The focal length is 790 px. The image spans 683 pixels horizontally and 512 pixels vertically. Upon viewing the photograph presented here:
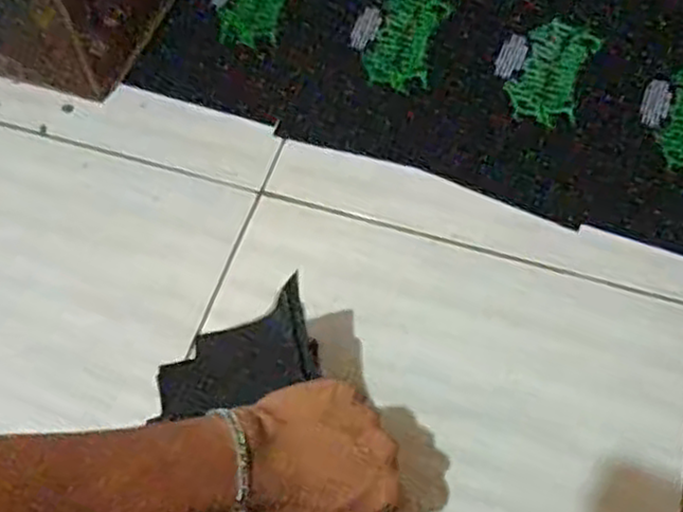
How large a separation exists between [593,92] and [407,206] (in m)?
0.230

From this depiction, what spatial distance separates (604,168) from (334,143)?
256mm

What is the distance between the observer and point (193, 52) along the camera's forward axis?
79.5 cm

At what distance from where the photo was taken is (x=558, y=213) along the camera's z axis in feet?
2.384

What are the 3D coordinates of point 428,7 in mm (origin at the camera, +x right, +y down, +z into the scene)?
(92, -264, 829)

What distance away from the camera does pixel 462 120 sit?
2.526 feet

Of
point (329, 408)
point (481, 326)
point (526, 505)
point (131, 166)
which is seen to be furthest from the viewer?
point (131, 166)

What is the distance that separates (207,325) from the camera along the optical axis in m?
0.664

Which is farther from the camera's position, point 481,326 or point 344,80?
point 344,80

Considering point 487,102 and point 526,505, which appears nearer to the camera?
point 526,505

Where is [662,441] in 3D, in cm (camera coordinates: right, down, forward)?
(24.6, 14.2, 61.4)

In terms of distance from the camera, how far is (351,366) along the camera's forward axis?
64.3 centimetres

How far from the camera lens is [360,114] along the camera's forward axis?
0.768m

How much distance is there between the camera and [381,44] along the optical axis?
0.816 m

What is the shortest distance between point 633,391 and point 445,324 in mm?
157

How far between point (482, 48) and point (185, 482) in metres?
0.582

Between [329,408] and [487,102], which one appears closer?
[329,408]

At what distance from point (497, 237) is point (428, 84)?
0.184 metres

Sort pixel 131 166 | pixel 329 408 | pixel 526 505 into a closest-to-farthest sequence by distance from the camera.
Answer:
pixel 329 408, pixel 526 505, pixel 131 166

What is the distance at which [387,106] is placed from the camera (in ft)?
2.536

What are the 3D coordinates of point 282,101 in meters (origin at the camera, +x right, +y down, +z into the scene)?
(-0.059, -0.155, 0.776)

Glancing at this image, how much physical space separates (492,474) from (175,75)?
481 mm

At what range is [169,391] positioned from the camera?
63.4cm
